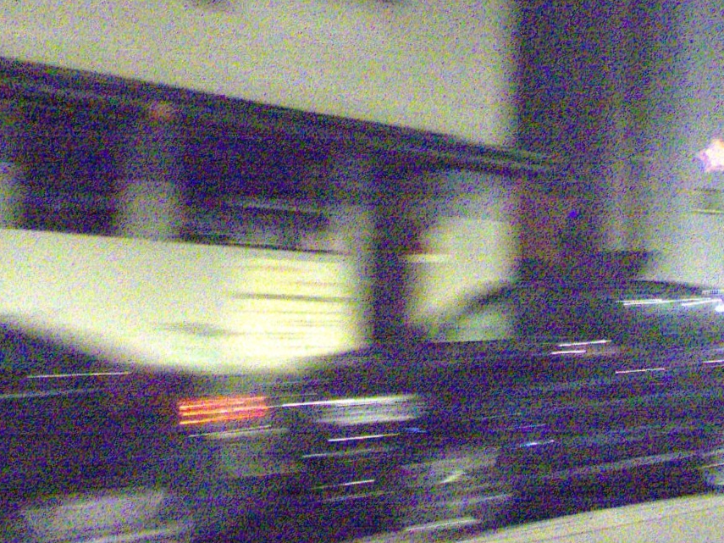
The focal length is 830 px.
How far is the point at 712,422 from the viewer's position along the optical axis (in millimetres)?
6714

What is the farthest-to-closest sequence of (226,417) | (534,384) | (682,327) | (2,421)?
(682,327)
(534,384)
(226,417)
(2,421)

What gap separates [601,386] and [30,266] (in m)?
5.15

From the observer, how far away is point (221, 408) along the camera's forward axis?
4.74 meters

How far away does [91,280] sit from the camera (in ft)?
26.2

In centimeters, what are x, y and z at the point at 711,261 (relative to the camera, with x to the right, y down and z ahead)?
(528, -15, 1247)

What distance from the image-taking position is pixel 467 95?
10432 mm

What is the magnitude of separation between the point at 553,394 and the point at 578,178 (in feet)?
28.5

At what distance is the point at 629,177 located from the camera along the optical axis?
1265 centimetres

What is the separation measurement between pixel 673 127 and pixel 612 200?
149 centimetres

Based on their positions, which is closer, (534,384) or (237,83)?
(534,384)

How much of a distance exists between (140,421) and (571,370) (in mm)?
3013

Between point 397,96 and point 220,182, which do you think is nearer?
point 397,96

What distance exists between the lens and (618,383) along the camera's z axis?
6123 mm

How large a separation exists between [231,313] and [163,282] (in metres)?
0.77

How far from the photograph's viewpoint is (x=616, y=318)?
661 centimetres

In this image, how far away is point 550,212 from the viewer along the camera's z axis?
563 inches

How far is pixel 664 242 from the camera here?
12172 millimetres

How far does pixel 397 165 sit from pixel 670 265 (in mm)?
4518

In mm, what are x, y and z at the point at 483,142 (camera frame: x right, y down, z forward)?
(1549, -1565, 10524)

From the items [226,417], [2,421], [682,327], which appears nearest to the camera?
[2,421]

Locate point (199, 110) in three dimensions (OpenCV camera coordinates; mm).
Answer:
(-1509, -1433, 7792)

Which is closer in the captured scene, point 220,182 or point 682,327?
point 682,327
